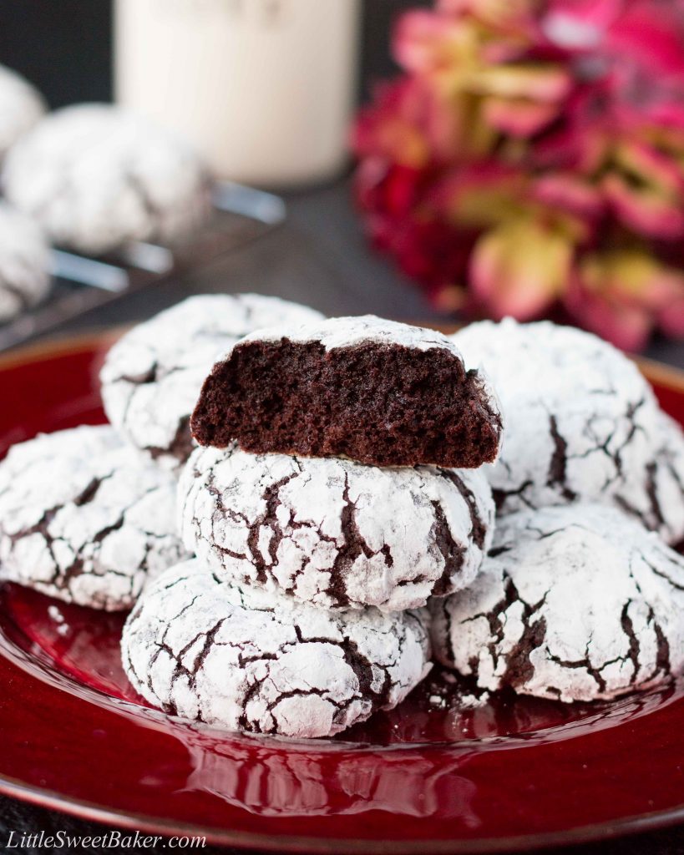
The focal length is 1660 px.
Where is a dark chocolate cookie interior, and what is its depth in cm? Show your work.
Location: (348, 405)
Edge pixels: (202, 392), (499, 418)
Span in the image = √((499 - 202)² + (418 - 392)²) = 298 px
Physical span ≈ 5.1 cm
Distance = focal length · physical span / span in the image = 1660 · 5.1 / 298 = 28.4 cm
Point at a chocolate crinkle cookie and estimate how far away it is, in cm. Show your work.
Location: (335, 526)
Edge pixels: (179, 510), (489, 541)
Span in the image = √((489 - 179)² + (541 - 510)²) = 312 px
Physical span ≈ 5.3 cm
Distance = focal length · physical span / span in the image = 1660 · 5.3 / 312 = 28.2 cm
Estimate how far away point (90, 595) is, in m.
0.32
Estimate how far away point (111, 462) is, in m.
0.33
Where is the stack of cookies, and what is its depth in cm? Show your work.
Location: (317, 529)
Edge pixels: (221, 724), (417, 331)
Span in the image = √((417 - 221)² + (724 - 331)²) = 439 px
Physical span ≈ 7.5 cm
Distance = focal length · physical span / span in the image = 1660 · 7.5 / 439 = 28.4 cm
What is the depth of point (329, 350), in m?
0.28
